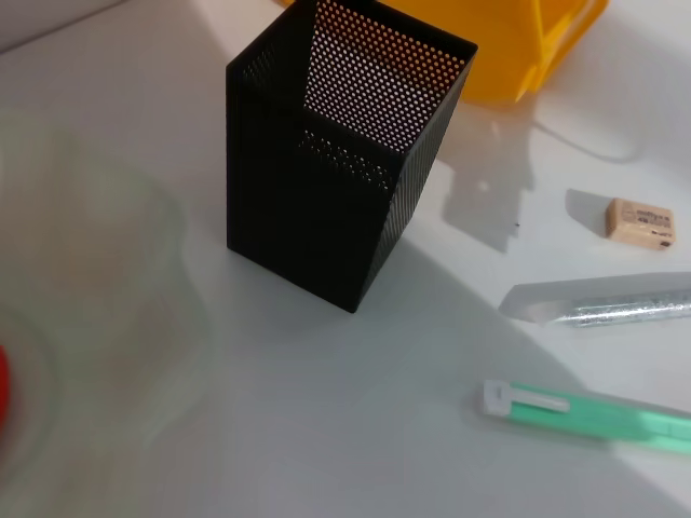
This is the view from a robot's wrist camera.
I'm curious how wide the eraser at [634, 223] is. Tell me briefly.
About 23mm, judging by the image.
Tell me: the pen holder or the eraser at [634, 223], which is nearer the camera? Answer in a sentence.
I'd say the pen holder.
